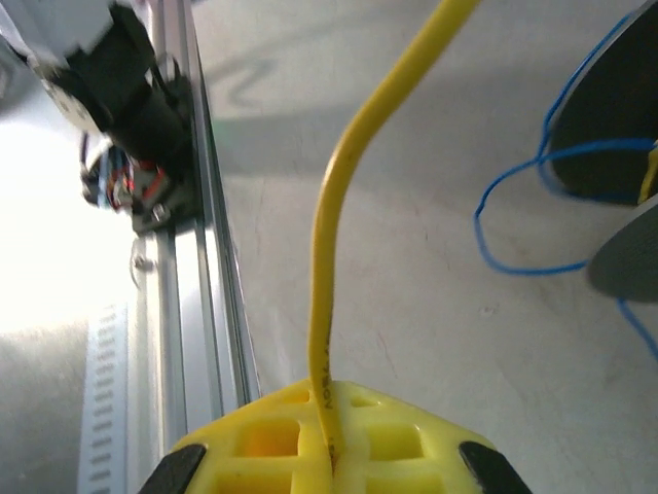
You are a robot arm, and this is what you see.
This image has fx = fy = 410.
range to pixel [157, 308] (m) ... 0.333
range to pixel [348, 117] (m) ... 0.366
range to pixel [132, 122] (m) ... 0.342
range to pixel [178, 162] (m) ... 0.389
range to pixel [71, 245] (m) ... 0.401
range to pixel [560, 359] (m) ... 0.236
